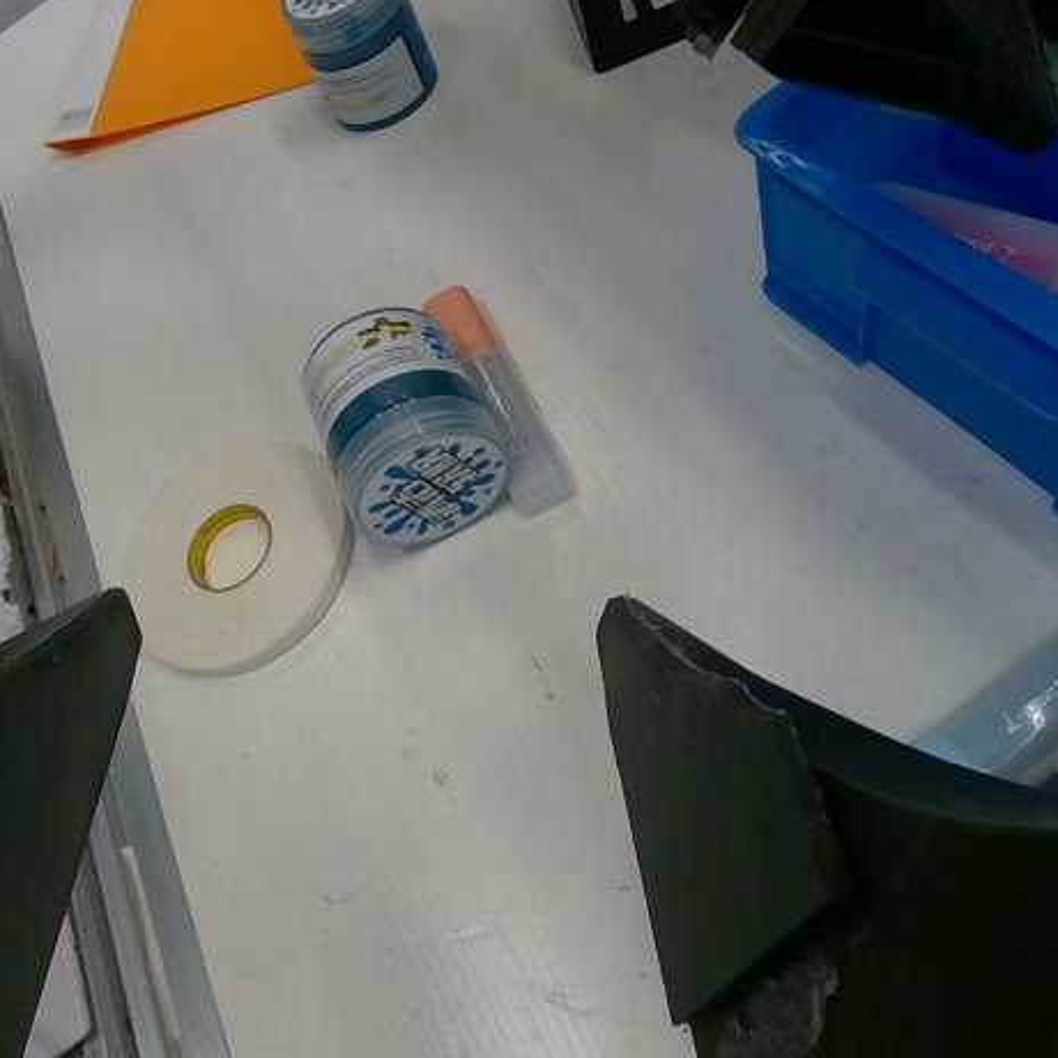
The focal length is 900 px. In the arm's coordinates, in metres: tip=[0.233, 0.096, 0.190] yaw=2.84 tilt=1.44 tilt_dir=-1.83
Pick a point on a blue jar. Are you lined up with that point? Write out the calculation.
Blue jar: pixel (348, 10)
Spot straight below the gripper: (572, 835)
Gap right in the picture ≈ -0.061 m
Gap up in the picture ≈ 0.386 m
Picture right, in the arm's axes = (cos(yaw), sin(yaw)) = (cos(2.84), sin(2.84)) = (-0.955, 0.297)
Picture up, in the arm's axes = (-sin(yaw), cos(yaw)) = (-0.297, -0.955)
Move = gap right × picture right + gap up × picture up = -0.061 × (-0.955, 0.297) + 0.386 × (-0.297, -0.955) = (-0.056, -0.387) m
Target = tip + move = (0.233, 0.096) + (-0.056, -0.387) = (0.177, -0.291) m
Distance to move = √((-0.056)² + (-0.387)²) = 0.391 m
Lined up (within 0.02 m)? 0.391 ≥ 0.02, so no
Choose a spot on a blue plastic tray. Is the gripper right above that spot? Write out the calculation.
Blue plastic tray: pixel (1038, 378)
Spot straight below the gripper: (572, 835)
Gap right in the picture ≈ 0.148 m
Gap up in the picture ≈ 0.092 m
Picture right, in the arm's axes = (cos(yaw), sin(yaw)) = (cos(2.84), sin(2.84)) = (-0.955, 0.297)
Picture up, in the arm's axes = (-sin(yaw), cos(yaw)) = (-0.297, -0.955)
Move = gap right × picture right + gap up × picture up = 0.148 × (-0.955, 0.297) + 0.092 × (-0.297, -0.955) = (-0.169, -0.044) m
Target = tip + move = (0.233, 0.096) + (-0.169, -0.044) = (0.064, 0.052) m
Distance to move = √((-0.169)² + (-0.044)²) = 0.175 m
Lined up (within 0.02 m)? 0.175 ≥ 0.02, so no
